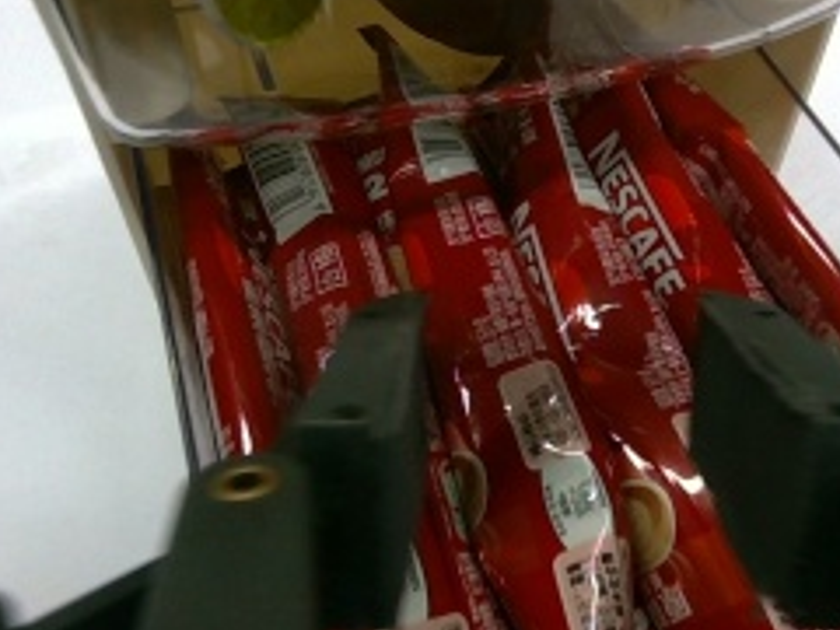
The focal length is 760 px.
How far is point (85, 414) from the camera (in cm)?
19.3
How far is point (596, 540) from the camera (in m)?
0.105
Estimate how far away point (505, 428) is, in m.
0.117
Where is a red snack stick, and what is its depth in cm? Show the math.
Pixel: (547, 516)
Endpoints: (456, 436), (574, 403)
Size in the image = sqrt((574 - 456)**2 + (436 - 403)**2) = 123 px
Actual size ~ 1.9 cm
Depth = focal length * actual size / size in the image = 760 * 1.9 / 123 = 11.7 cm
